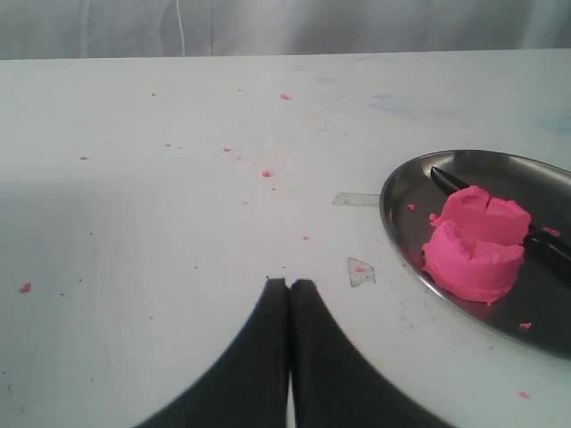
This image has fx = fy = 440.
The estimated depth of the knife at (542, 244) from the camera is 38 centimetres.
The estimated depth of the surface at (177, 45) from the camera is 70 centimetres.
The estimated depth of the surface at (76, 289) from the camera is 31 centimetres.
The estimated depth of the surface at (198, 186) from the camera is 41 centimetres.
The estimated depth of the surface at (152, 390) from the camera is 26 centimetres.
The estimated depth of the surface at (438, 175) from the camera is 45 centimetres.
